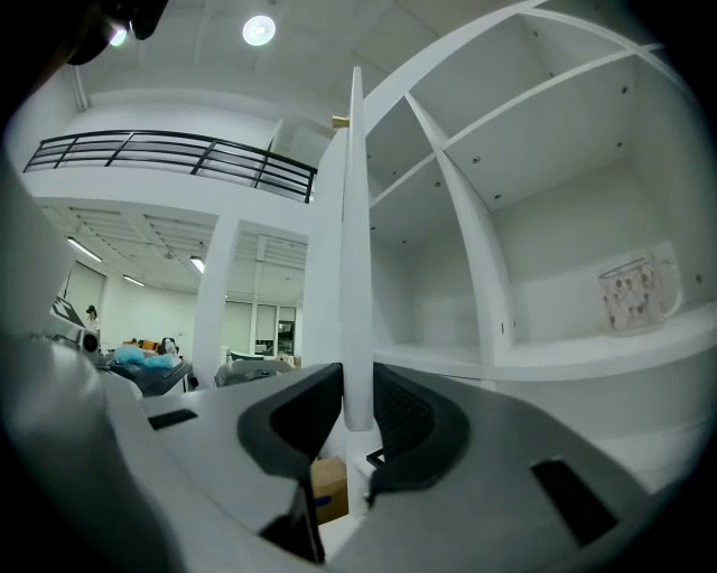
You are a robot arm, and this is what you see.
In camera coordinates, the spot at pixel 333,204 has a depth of 129 centimetres.
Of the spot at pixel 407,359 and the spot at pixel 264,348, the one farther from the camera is the spot at pixel 264,348.
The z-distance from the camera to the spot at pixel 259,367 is 80 centimetres.
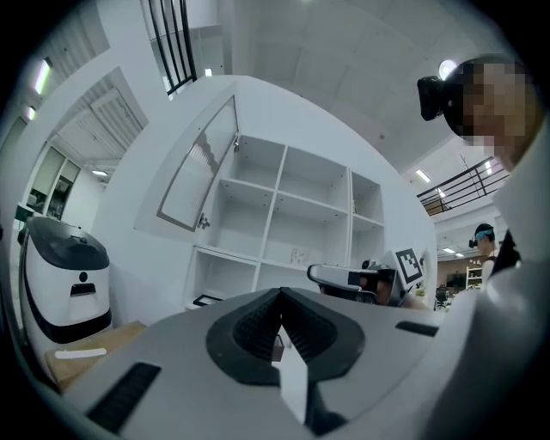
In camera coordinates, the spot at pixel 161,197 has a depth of 26 centimetres.
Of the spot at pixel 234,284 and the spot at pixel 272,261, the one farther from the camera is the spot at pixel 234,284.
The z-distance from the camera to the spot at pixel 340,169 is 75 centimetres.
